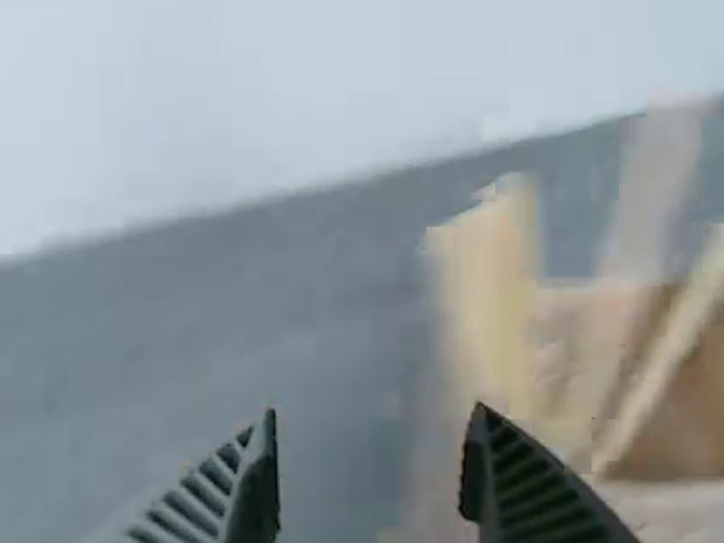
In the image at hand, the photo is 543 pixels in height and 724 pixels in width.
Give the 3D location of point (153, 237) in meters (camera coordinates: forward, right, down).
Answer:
(0.451, -0.121, -0.019)

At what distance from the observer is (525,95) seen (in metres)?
0.517

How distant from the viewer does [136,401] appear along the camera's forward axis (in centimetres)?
37.4

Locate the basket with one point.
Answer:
(652, 394)

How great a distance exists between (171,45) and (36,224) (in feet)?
0.420

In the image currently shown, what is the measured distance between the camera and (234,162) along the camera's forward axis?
0.457m

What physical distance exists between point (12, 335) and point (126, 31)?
0.164m

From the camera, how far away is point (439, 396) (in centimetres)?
38.9

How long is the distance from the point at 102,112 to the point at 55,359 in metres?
0.129

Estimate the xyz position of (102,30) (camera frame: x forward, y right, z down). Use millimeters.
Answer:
(374, -124, -115)

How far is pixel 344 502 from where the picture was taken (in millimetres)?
345

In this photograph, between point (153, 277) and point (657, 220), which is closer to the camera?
point (153, 277)

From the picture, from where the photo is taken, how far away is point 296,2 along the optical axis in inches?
15.88

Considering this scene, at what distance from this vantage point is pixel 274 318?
41.5cm

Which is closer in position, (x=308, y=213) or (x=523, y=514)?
(x=523, y=514)

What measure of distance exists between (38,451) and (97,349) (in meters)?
0.062

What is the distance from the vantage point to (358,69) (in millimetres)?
448

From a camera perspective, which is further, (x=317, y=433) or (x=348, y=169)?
(x=348, y=169)
